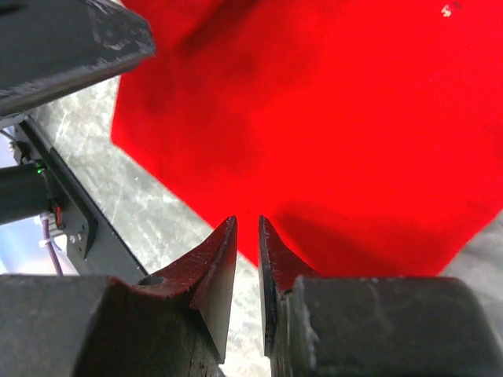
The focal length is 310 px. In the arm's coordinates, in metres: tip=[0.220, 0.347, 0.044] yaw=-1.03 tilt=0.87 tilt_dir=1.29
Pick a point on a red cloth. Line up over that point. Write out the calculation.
Red cloth: pixel (343, 119)
Going straight down, the gripper lands at: (278, 210)
Offset right in the image ≈ 0.032 m
Offset up in the image ≈ 0.050 m
Image right, in the arm's axes = (cos(yaw), sin(yaw)) = (cos(-1.03), sin(-1.03)) = (0.515, -0.857)
Image up, in the arm's axes = (-sin(yaw), cos(yaw)) = (0.857, 0.515)
Move = offset right × image right + offset up × image up = 0.032 × (0.515, -0.857) + 0.050 × (0.857, 0.515) = (0.059, -0.002) m
New position = tip + move = (0.220, 0.347) + (0.059, -0.002) = (0.279, 0.345) m
Length of the move = √(0.059² + (-0.002)²) = 0.059 m
Lined up to begin with (within 0.02 m)? 0.059 ≥ 0.02, so no
